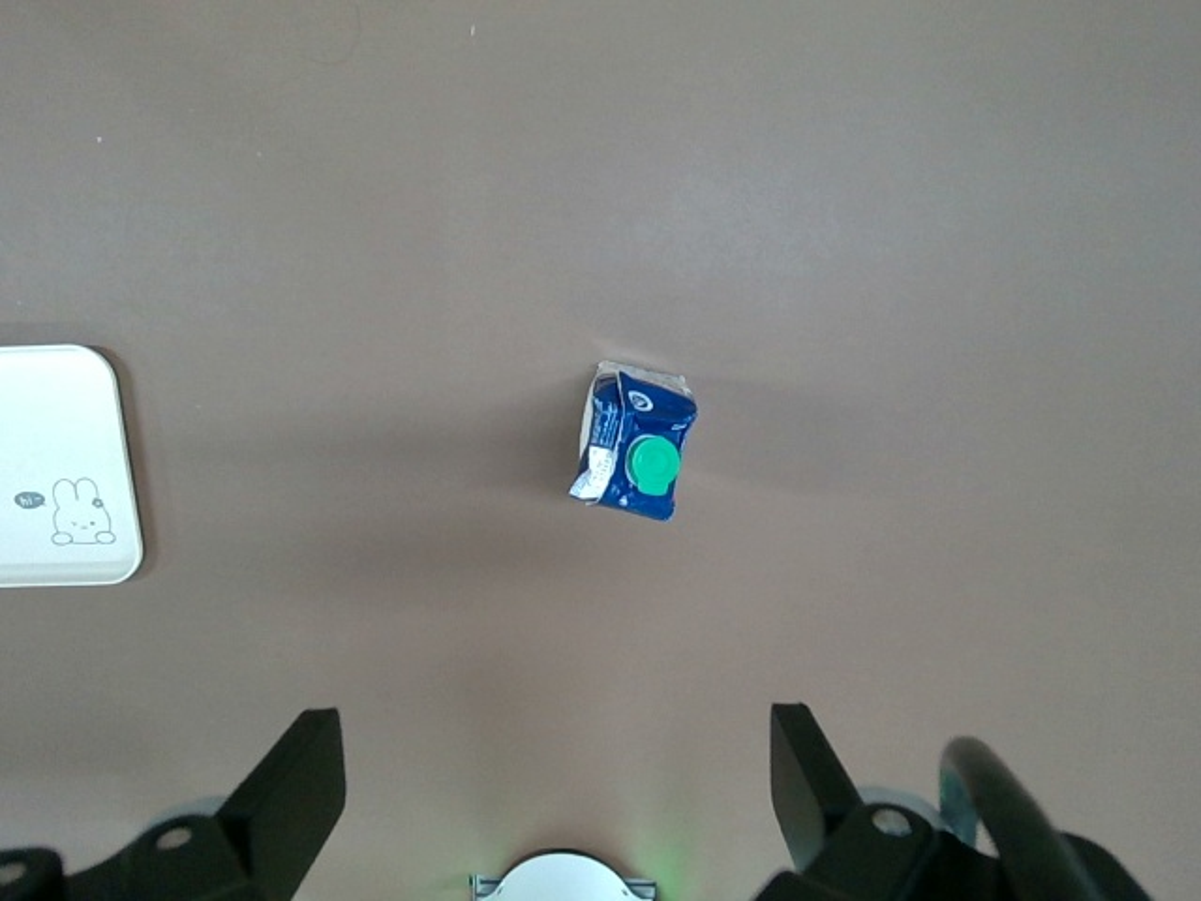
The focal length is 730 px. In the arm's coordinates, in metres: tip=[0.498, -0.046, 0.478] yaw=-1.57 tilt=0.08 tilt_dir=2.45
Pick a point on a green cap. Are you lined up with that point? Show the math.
Green cap: at (652, 460)
Going straight down, the gripper lands at: (606, 469)
Gap right in the image ≈ 0.027 m
Gap up in the image ≈ 0.005 m
Image right, in the arm's axes = (cos(yaw), sin(yaw)) = (cos(-1.57), sin(-1.57)) = (0.001, -1.000)
Image up, in the arm's axes = (-sin(yaw), cos(yaw)) = (1.000, 0.001)
Move = gap right × image right + gap up × image up = 0.027 × (0.001, -1.000) + 0.005 × (1.000, 0.001) = (0.005, -0.027) m
Goal = tip + move = (0.498, -0.046) + (0.005, -0.027) = (0.503, -0.073) m
Length of the move = √(0.005² + (-0.027)²) = 0.027 m
Lined up (within 0.02 m)? 0.027 ≥ 0.02, so no
